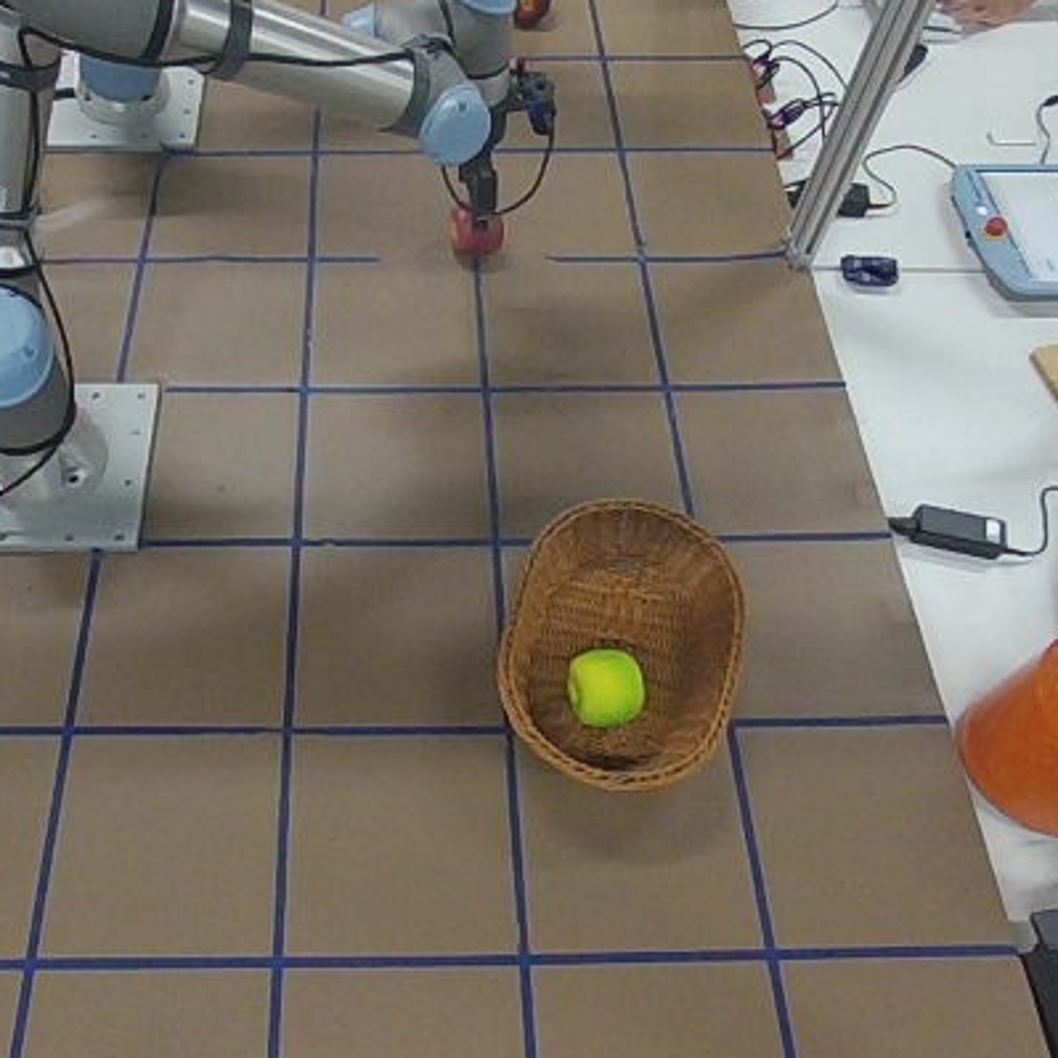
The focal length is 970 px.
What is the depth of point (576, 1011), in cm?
92.1
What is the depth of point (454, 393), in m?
1.291
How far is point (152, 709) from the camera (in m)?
1.078
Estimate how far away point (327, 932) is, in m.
0.958
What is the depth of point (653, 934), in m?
0.953
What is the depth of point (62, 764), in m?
1.046
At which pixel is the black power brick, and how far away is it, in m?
(942, 529), 1.255 m
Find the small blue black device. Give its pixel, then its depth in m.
(855, 269), 1.494 m
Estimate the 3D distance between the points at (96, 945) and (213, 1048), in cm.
15.4
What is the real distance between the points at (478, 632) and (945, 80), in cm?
146.8
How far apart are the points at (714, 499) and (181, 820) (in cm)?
73.9
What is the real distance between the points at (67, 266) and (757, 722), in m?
1.118
